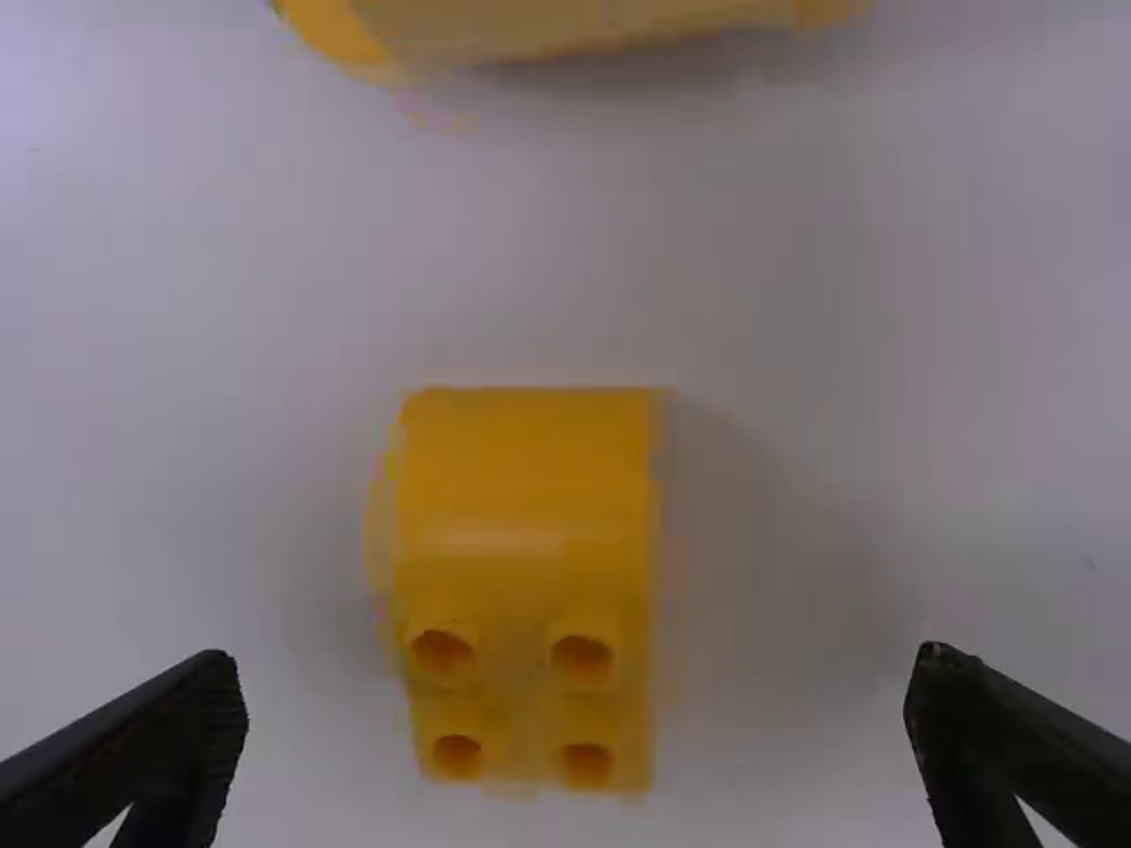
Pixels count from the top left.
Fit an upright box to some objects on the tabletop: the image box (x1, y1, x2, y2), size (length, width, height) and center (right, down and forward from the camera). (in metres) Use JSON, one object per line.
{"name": "yellow plastic object", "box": [368, 389, 659, 795], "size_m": [0.044, 0.030, 0.026], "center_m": [-0.004, 0.020, 0.086]}

